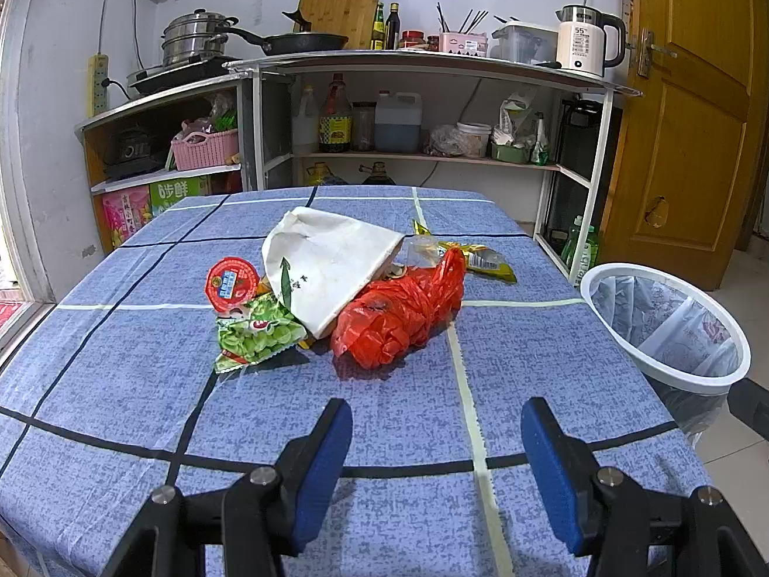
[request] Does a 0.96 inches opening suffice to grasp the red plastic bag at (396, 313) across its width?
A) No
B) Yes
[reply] A
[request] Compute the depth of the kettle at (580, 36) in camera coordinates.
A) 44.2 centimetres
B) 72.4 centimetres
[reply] B
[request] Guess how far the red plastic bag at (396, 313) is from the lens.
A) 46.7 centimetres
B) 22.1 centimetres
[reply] B
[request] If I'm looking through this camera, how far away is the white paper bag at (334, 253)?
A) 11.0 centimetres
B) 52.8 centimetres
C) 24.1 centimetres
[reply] C
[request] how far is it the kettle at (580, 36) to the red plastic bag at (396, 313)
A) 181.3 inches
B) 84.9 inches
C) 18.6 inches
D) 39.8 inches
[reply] D
